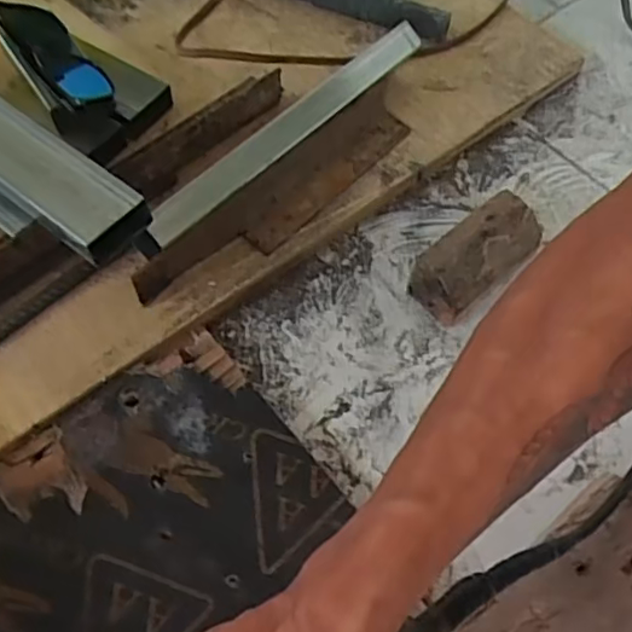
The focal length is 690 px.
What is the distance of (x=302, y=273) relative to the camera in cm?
54.2

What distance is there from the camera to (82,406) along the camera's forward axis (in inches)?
18.52

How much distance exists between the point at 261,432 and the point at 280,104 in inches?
11.83

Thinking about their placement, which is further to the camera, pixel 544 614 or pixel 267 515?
pixel 267 515

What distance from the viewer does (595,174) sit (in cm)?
60.1

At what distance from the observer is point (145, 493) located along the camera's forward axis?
17.53 inches

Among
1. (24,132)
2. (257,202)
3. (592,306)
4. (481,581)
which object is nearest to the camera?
(592,306)

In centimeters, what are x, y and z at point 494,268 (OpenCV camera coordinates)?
(13.4, -3.5, 51.3)

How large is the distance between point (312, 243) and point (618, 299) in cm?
30.1

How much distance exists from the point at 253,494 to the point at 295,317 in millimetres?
139

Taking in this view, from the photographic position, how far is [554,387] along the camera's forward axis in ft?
0.89

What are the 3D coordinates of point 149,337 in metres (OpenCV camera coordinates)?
(-0.118, 0.015, 0.493)

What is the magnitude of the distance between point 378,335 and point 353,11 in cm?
35.4

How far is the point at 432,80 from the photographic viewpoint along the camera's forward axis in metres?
0.63

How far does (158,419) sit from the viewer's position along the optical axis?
466mm

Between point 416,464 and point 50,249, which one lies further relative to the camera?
point 50,249

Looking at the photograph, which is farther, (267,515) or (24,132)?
(24,132)

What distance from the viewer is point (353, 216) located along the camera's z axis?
55.6 centimetres

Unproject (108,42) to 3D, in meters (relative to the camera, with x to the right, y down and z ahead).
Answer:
(-0.198, -0.260, 0.651)

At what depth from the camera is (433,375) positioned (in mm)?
502

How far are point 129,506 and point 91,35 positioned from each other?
45.3 centimetres

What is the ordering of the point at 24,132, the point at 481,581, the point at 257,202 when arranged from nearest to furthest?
1. the point at 481,581
2. the point at 24,132
3. the point at 257,202

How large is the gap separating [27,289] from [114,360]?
3.56 inches
